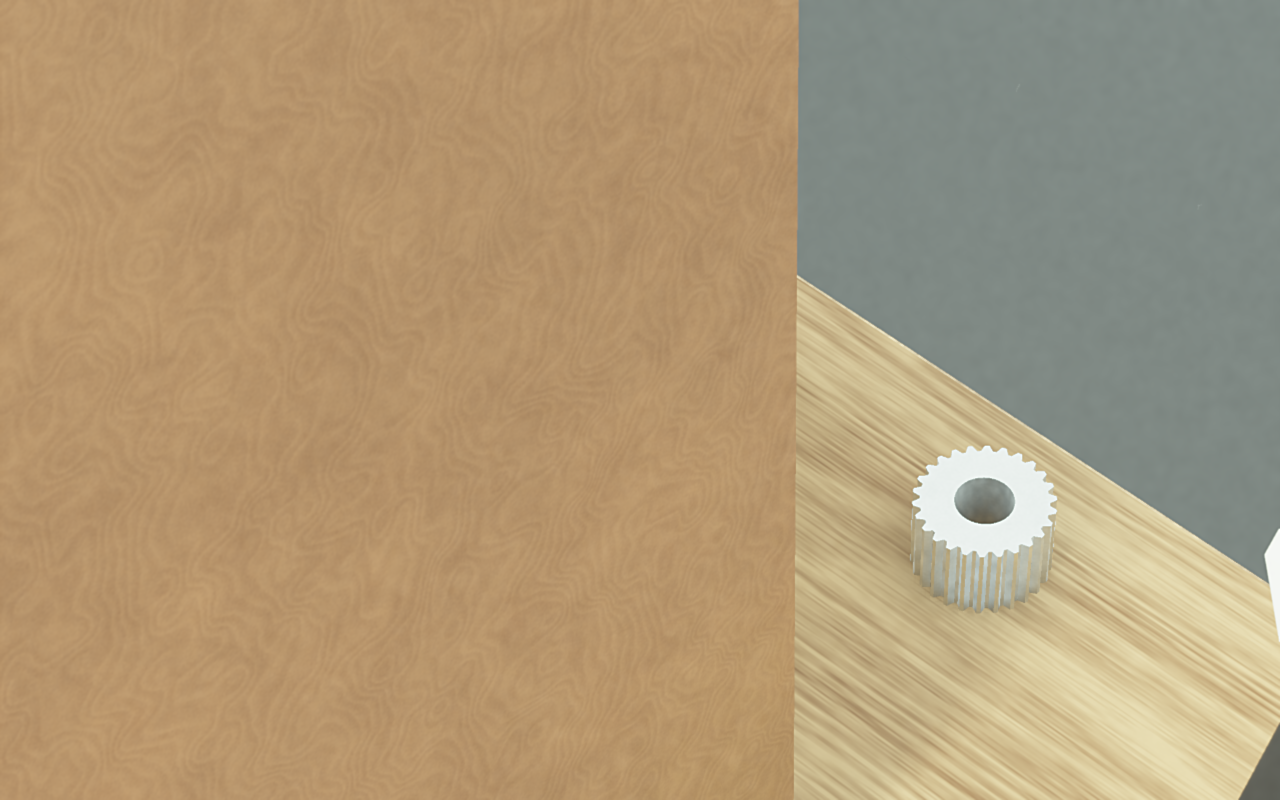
* **the gear at (982, 529)/the point at (19, 554) farther from lens:** The gear at (982, 529).
* **the point at (849, 194)/the point at (1029, 528) farther from lens:** The point at (849, 194).
* **the point at (661, 233)/the point at (782, 799) farther from lens:** The point at (782, 799).
* **the point at (1069, 367)/the point at (1158, 515) farther from lens:** The point at (1069, 367).
